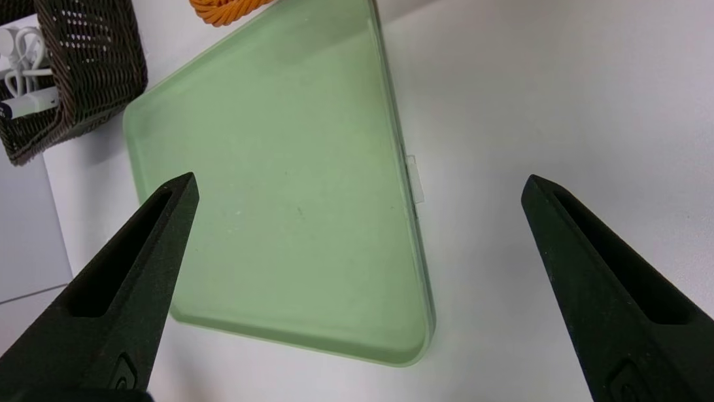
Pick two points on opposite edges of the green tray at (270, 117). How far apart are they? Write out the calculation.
True size ~ 27.3 cm
Opposite edges: (241, 28), (304, 347)
Size in the image = sqrt((304 - 241)**2 + (347 - 28)**2) = 325 px
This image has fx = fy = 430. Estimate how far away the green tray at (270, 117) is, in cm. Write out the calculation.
Distance from the camera = focal length * true size / size in the image = 430 * 27.3 / 325 = 36.1 cm
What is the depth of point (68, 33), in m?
0.40
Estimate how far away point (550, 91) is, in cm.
20.9
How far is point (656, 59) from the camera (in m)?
0.18
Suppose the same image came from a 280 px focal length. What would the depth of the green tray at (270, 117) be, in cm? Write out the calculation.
Distance from the camera = focal length * true size / size in the image = 280 * 27.3 / 325 = 23.5 cm
